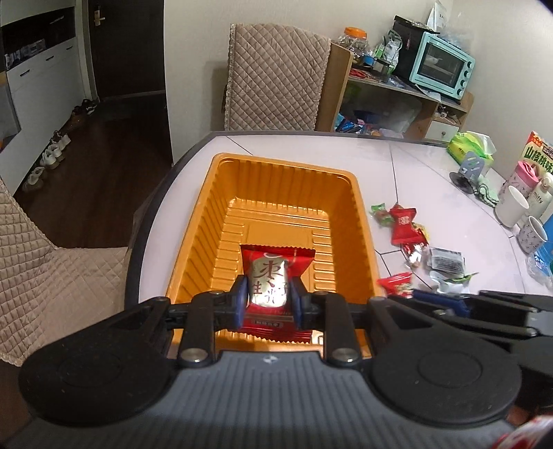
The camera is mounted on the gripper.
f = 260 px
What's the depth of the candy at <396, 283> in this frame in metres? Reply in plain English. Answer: The z-distance from the camera to the candy at <396, 283> is 0.177 m.
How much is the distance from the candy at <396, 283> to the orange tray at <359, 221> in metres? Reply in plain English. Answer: distance from the candy at <396, 283> to the orange tray at <359, 221> is roughly 0.147 m
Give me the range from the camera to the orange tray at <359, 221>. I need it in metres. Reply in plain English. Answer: The estimated depth of the orange tray at <359, 221> from the camera is 0.316 m.
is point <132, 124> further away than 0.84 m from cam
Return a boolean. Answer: True
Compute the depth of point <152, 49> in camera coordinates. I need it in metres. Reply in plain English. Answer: The z-distance from the camera to point <152, 49> is 1.993 m.
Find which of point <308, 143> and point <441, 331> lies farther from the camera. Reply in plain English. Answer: Between point <308, 143> and point <441, 331>, the one lying at greater depth is point <308, 143>.
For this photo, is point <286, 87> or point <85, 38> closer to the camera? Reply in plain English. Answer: Between point <85, 38> and point <286, 87>, the nearer to the camera turns out to be point <286, 87>.
